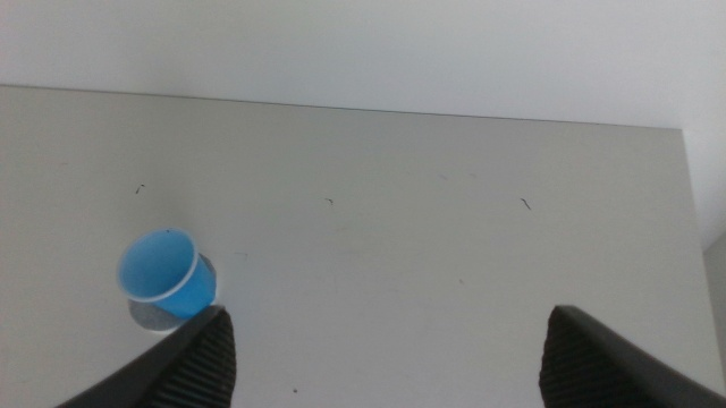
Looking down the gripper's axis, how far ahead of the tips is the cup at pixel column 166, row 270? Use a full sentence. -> In the gripper's forward direction, the gap from the tips to the cup at pixel column 166, row 270 measures 33.4 cm.
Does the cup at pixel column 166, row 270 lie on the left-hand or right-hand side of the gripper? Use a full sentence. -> Aligning the TCP with the cup at pixel column 166, row 270 requires a shift to the left.
